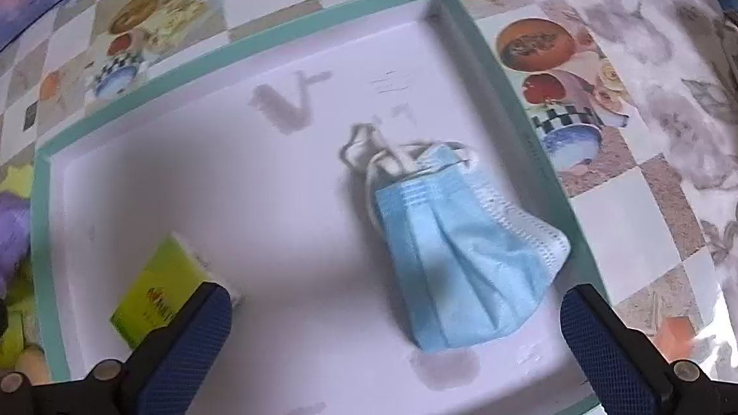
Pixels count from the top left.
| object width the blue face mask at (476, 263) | 6 centimetres |
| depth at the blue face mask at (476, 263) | 16 centimetres |
